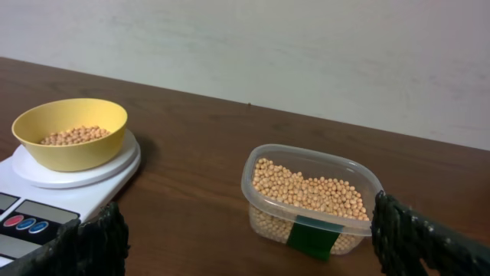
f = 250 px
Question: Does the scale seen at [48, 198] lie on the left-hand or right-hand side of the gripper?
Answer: left

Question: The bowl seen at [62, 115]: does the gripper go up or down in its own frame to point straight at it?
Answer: down

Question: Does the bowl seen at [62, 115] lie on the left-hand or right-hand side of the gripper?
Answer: left

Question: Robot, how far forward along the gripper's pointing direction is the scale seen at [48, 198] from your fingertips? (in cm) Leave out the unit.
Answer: 14.6

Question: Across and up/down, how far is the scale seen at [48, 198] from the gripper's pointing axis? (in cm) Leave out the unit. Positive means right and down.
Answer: [-21.5, 10.3]

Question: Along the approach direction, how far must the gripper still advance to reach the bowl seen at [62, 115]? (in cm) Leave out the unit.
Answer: 24.4

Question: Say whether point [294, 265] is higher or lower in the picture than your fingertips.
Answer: lower

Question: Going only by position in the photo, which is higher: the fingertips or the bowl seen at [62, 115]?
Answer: the bowl seen at [62, 115]

